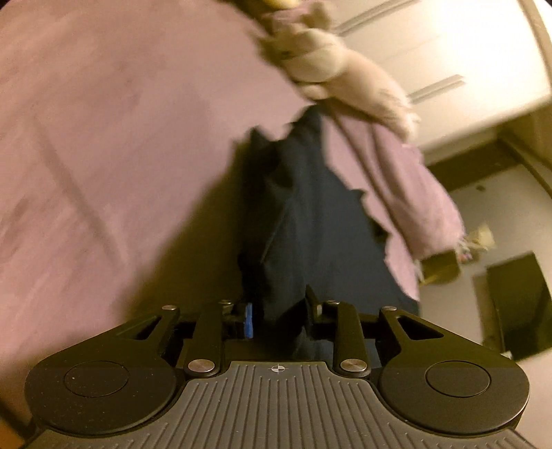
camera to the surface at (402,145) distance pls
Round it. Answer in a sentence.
From the lens, the surface at (402,145) is about 77 cm away.
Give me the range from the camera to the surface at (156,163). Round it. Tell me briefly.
The depth at the surface at (156,163) is 21 cm.
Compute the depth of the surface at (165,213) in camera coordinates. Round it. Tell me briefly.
The surface at (165,213) is at a depth of 21 cm.
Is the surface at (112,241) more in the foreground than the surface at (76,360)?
No
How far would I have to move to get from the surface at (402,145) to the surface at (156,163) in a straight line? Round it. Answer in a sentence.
In the real scene, the surface at (402,145) and the surface at (156,163) are separated by 80 cm, point to point.
